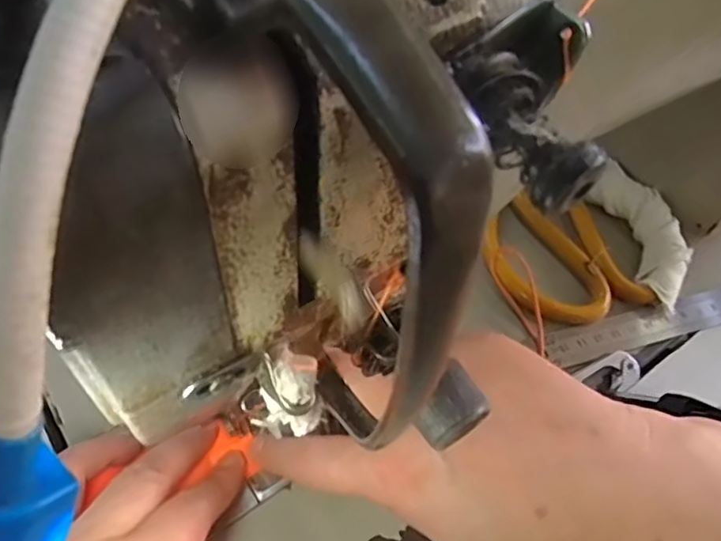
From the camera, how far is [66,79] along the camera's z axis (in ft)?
0.210

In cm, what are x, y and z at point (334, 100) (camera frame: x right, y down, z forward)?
(-0.4, -2.6, 9.2)

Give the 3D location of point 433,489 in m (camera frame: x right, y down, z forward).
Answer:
(0.023, 0.070, 0.200)

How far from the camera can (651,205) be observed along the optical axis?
1.146 ft

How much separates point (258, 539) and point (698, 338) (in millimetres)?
236

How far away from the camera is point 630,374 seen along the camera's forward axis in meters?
0.299

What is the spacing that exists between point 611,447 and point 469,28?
0.504ft

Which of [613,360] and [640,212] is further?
[640,212]

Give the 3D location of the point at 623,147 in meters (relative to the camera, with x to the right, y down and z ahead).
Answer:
(0.181, -0.085, 0.429)

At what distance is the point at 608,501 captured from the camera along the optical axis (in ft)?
0.627

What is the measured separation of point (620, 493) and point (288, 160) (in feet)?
0.516

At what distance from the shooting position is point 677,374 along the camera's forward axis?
12.04 inches

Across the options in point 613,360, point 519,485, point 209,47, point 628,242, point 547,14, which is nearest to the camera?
point 209,47

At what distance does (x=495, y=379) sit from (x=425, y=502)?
47 mm

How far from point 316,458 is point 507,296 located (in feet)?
0.476

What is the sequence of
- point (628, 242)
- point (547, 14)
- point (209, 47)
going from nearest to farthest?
1. point (209, 47)
2. point (547, 14)
3. point (628, 242)

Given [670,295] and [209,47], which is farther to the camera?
[670,295]

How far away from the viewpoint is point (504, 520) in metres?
0.193

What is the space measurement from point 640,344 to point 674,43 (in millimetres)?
177

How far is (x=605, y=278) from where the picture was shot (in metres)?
0.327

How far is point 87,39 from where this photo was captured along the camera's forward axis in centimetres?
6.5

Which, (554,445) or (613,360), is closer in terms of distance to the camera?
(554,445)

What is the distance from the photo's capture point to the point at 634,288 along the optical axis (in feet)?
1.070
